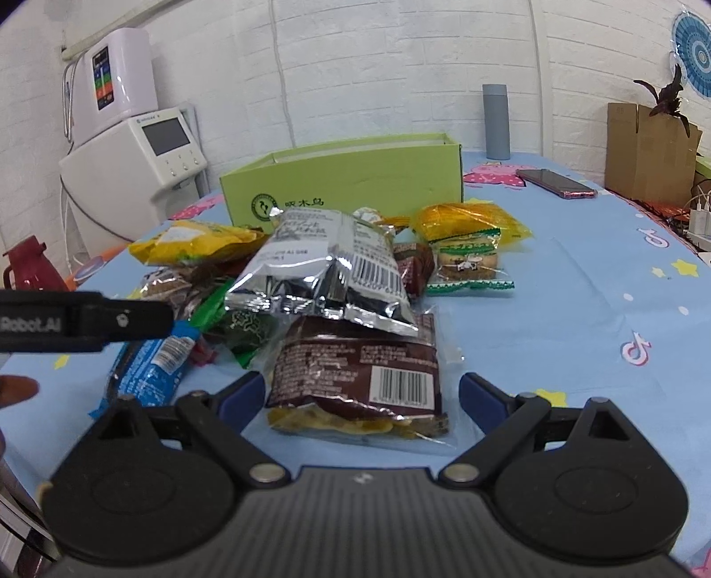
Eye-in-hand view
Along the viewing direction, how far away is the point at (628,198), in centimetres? Close to 63.1 cm.
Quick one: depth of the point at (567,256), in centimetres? Approximately 27.1 cm.
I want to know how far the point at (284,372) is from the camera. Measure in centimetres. Roughly 15.7 cm from the viewpoint.
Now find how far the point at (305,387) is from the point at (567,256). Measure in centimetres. About 26.5 cm.
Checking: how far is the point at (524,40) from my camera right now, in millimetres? Approximately 579 mm.
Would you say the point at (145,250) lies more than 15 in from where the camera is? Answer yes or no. No
